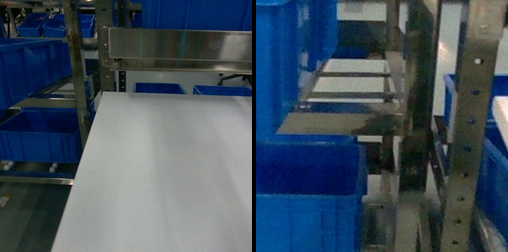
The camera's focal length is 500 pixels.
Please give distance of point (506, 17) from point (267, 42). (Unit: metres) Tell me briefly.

Around 0.354 m, point to point.

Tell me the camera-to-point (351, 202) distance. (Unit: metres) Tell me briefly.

It's 0.962 m away.

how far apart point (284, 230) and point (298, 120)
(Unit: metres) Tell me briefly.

I get 0.347 m.

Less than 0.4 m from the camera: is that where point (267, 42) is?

no

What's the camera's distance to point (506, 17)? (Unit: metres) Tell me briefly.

Estimated at 0.715 m.

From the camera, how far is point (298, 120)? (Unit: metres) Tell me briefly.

0.719 m, roughly.

